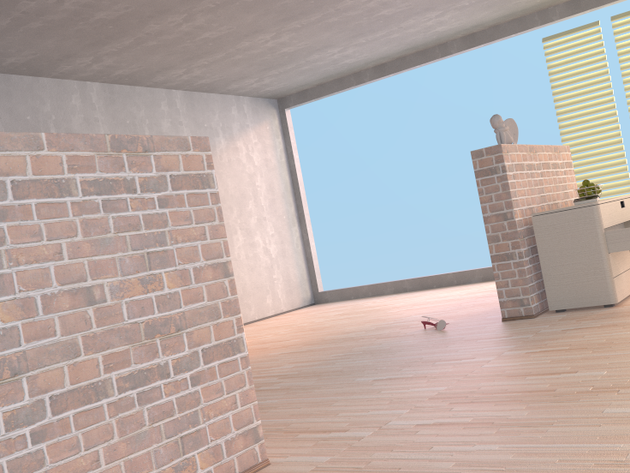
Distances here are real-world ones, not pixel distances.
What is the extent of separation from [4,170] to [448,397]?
1.80 m

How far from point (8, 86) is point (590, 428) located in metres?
5.38

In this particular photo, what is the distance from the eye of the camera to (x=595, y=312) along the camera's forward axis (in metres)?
4.29

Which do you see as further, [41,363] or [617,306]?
[617,306]

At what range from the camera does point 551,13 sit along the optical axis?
23.3 ft

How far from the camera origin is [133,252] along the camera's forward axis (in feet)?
6.87

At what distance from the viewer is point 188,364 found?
220cm

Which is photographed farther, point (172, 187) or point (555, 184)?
point (555, 184)

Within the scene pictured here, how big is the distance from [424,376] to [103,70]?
438 centimetres

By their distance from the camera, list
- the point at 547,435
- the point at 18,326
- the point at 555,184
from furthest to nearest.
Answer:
the point at 555,184 > the point at 547,435 > the point at 18,326

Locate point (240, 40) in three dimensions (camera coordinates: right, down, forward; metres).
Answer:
(-0.63, -1.64, 6.35)

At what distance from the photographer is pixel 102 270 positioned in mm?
2001

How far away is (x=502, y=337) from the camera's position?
4033 millimetres

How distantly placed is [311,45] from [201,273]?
498 centimetres

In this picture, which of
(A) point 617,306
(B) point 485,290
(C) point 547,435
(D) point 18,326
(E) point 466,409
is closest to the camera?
(D) point 18,326

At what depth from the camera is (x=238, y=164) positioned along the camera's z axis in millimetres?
8234

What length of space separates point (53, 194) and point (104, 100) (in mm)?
5223

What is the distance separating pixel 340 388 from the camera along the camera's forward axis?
3.45 meters

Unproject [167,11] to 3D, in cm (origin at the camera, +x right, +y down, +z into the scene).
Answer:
(-104, -158, 533)

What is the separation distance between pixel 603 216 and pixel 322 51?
11.9 ft

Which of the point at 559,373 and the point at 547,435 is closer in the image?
the point at 547,435

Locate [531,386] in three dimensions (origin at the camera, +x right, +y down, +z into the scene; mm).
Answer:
(794, 552, 2784)

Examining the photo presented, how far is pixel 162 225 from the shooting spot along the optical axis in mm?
2198
